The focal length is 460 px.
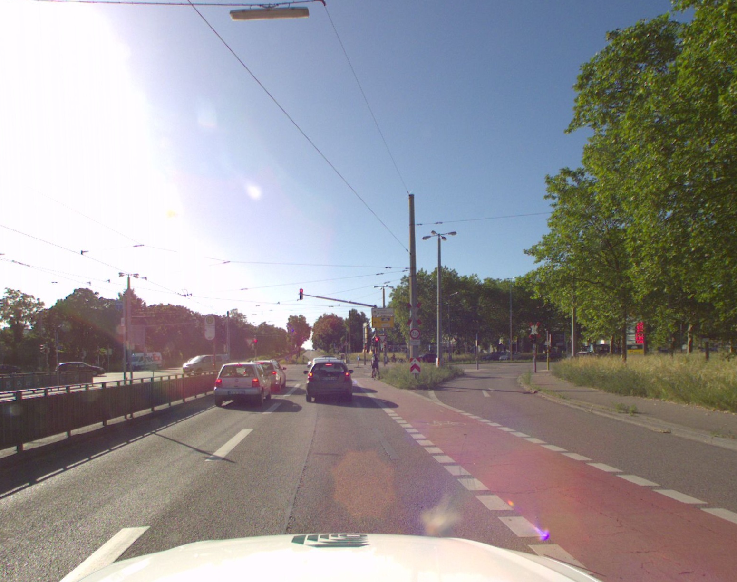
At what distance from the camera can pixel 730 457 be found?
7.28 m

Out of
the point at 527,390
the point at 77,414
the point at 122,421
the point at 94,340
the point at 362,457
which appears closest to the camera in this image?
the point at 362,457

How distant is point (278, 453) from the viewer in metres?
7.08

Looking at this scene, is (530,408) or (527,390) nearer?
(530,408)

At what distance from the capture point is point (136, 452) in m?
7.09

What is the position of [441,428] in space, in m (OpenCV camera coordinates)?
(1.55, 2.95, 9.84)

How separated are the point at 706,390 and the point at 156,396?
48.0 feet

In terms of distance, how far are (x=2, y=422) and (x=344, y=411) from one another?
8453mm

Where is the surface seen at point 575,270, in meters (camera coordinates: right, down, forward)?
(13.40, -1.15, 32.41)

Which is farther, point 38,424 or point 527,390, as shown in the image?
point 527,390

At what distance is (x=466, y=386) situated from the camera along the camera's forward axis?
2447cm

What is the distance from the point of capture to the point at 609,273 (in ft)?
110

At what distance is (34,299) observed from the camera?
69698 mm

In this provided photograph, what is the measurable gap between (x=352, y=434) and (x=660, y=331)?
104 feet

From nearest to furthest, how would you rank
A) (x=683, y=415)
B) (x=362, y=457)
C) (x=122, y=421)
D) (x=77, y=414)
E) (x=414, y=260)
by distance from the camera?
(x=362, y=457) < (x=77, y=414) < (x=122, y=421) < (x=683, y=415) < (x=414, y=260)

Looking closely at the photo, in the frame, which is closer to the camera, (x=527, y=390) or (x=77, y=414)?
(x=77, y=414)

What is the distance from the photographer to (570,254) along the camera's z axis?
35257 millimetres

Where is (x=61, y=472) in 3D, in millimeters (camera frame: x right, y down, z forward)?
(-4276, 2460, 5745)

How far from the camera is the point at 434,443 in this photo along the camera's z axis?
8055 mm

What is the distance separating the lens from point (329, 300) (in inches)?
1524

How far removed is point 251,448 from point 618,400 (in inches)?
487

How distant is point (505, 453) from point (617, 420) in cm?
565

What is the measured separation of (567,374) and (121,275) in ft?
185
